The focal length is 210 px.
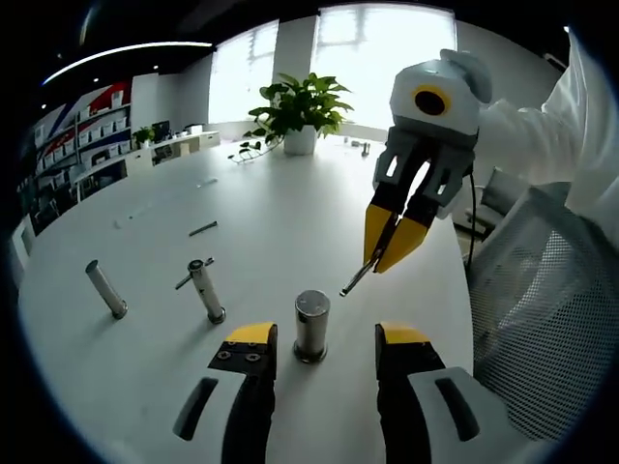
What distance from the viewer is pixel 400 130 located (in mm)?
161

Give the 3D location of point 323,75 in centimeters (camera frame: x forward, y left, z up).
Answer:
(206.5, -1.5, 208.1)

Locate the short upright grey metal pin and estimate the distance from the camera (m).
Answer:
(312,324), 0.108 m

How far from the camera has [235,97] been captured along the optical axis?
2807mm

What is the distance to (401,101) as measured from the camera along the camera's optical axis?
0.127m

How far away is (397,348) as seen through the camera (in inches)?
3.22

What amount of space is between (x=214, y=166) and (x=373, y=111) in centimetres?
217.5

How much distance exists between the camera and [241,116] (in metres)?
2.942

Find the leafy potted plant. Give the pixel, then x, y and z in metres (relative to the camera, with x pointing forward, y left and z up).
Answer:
[298, 111], at (0.656, 0.089, 0.461)

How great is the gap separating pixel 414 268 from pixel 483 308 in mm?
113

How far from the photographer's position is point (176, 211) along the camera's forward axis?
1.061 feet

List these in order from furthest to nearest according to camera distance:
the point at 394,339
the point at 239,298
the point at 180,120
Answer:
the point at 180,120, the point at 239,298, the point at 394,339

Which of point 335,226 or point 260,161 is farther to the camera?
point 260,161

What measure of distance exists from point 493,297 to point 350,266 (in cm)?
19.7

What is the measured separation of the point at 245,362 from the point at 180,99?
19.401ft

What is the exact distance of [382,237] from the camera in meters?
0.148

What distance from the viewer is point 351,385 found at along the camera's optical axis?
0.121 metres

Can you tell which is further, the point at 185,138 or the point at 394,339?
the point at 185,138

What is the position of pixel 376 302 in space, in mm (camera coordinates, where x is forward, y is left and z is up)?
(194, -55, -66)
